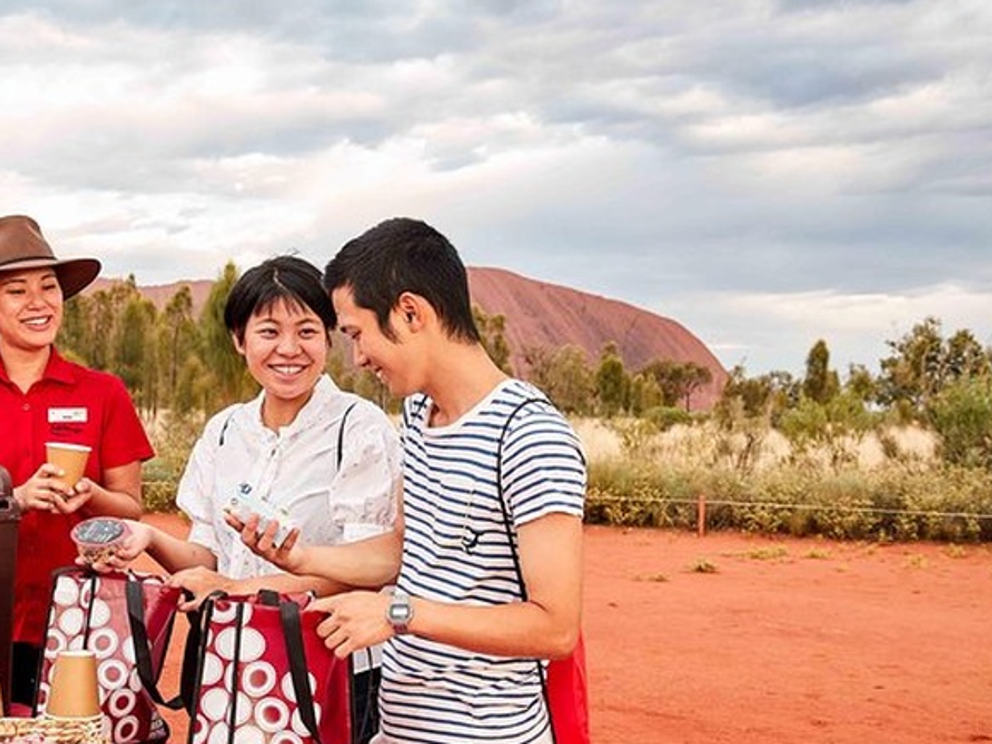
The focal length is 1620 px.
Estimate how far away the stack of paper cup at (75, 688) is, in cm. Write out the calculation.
Opposite edges: (72, 651), (72, 719)
Physical span ≈ 10.9 cm
Span in the image = 719 − 651 = 68 px
Distance = focal length × physical span ÷ span in the image = 1620 × 10.9 ÷ 68 = 259.7 cm
